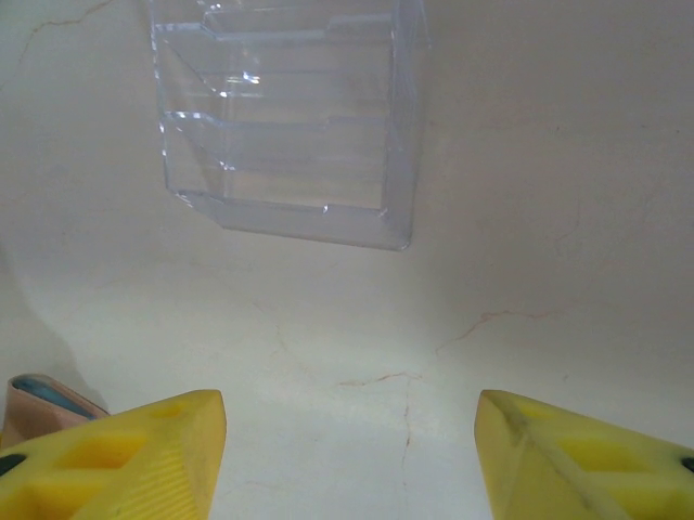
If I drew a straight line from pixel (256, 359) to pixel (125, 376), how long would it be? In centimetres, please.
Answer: About 10 cm
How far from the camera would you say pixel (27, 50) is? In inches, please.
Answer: About 11 in
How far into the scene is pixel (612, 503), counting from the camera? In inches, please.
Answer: About 2 in
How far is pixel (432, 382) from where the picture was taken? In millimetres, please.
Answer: About 205 mm
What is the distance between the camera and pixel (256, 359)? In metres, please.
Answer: About 0.24 m
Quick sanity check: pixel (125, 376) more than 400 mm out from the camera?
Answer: No
